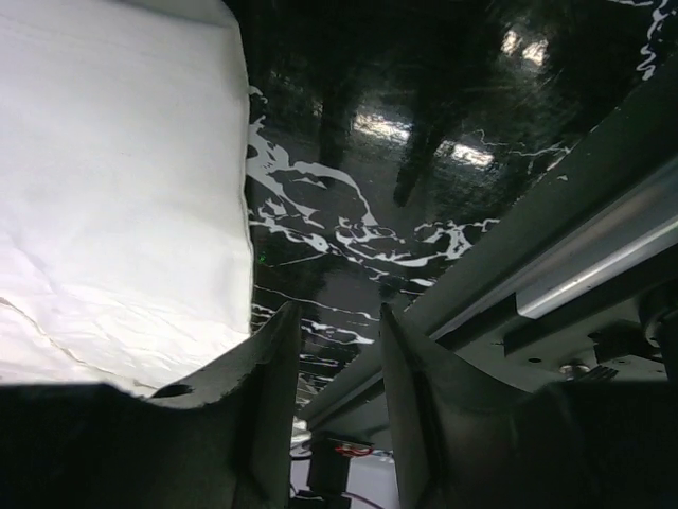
Estimate depth: the surface at (269,450). A rough figure will do.
Answer: 90 mm
What's the z-distance of the surface at (249,399) from the camera? A rough figure will do.
Answer: 73 mm
Of the surface at (558,287) and the surface at (97,318), which one is farther from the camera?
Answer: The surface at (97,318)
Depth ordering question: the surface at (116,311) in front of the surface at (413,282) relative to the camera? True or false?
Answer: False
camera to the surface at (493,288) distance pls
A rough figure will do.
Answer: 192 mm
Quick check: how far is the surface at (116,311) from the surface at (493,288)? A rough figure will do.
Answer: 239 mm
